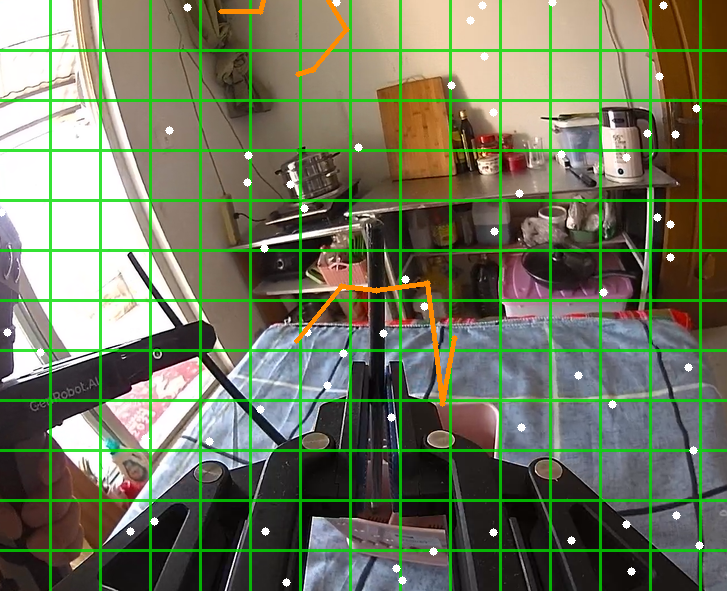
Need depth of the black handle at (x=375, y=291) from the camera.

0.11 metres

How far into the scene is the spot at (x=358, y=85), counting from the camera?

1.39 metres

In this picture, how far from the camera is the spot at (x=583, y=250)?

1.14 metres

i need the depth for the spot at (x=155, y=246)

1.28 metres

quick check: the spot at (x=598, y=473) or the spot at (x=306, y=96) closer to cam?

the spot at (x=598, y=473)

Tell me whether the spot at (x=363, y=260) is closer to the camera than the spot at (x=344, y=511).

no

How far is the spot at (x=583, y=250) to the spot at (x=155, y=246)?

1.75 metres

